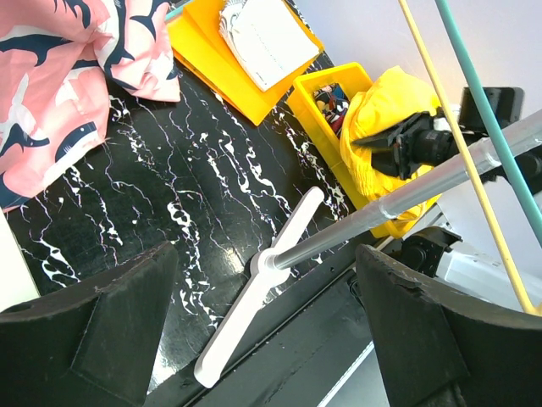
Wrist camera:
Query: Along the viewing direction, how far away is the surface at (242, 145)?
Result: Maybe 0.588 metres.
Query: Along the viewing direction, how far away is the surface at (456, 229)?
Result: Maybe 0.839 metres.
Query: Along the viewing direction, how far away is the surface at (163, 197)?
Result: Maybe 0.476 metres.
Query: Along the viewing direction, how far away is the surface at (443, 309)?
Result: Maybe 0.079 metres.
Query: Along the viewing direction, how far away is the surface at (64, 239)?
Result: Maybe 0.392 metres.
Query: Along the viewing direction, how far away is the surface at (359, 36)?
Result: Maybe 0.825 metres.
